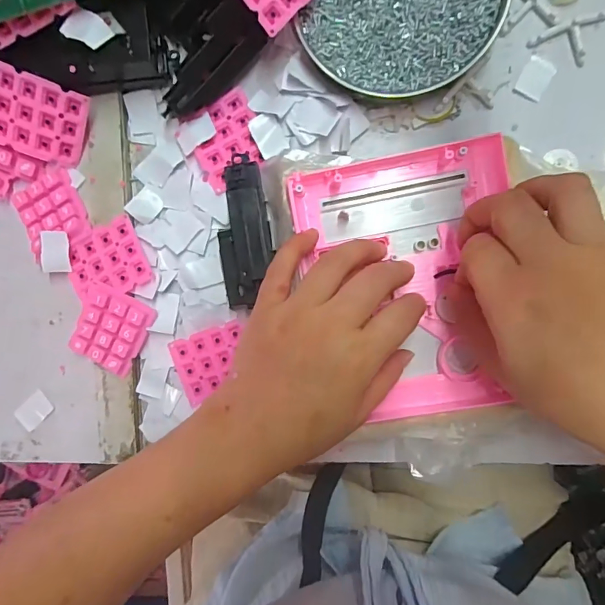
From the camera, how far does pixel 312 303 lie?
234mm

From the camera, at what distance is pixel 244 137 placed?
0.31 metres

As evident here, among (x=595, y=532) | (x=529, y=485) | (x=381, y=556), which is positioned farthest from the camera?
(x=595, y=532)

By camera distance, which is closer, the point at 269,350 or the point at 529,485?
the point at 269,350

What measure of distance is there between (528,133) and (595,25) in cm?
7.9

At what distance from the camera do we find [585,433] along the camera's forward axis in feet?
0.67

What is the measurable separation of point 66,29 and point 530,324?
320 millimetres

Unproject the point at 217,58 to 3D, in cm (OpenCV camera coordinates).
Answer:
(-5.8, -16.3, 29.0)

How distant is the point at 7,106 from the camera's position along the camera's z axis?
0.28 meters

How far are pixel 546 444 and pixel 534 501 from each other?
0.11 metres

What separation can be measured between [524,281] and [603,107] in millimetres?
182

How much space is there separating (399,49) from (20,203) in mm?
289

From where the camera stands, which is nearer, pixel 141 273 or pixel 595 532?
pixel 141 273

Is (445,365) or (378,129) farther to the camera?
(378,129)

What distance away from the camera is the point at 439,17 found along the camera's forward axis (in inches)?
11.27

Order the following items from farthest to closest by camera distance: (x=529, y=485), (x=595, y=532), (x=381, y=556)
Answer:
(x=595, y=532) > (x=529, y=485) > (x=381, y=556)

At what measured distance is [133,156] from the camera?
318mm

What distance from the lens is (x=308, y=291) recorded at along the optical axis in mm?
239

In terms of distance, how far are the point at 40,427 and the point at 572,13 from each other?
477 mm

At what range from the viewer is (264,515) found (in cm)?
38.3

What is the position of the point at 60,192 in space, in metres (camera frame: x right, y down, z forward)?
(-0.175, -0.079, 0.301)

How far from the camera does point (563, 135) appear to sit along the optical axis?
12.06 inches

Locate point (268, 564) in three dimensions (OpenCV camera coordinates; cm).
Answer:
(-2.9, 22.5, 35.3)
